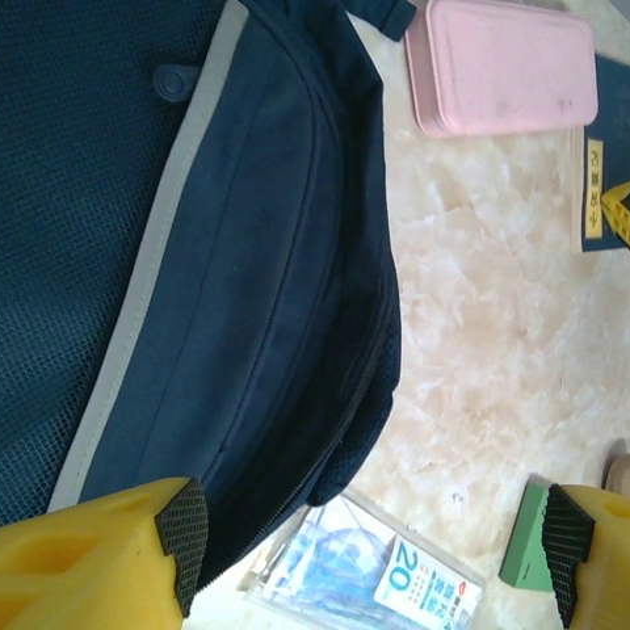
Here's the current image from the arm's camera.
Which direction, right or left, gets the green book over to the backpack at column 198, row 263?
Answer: left
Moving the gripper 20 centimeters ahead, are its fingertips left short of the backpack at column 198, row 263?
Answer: nope
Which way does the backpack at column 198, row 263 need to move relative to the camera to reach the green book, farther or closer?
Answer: farther
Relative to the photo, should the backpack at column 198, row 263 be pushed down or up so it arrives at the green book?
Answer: down
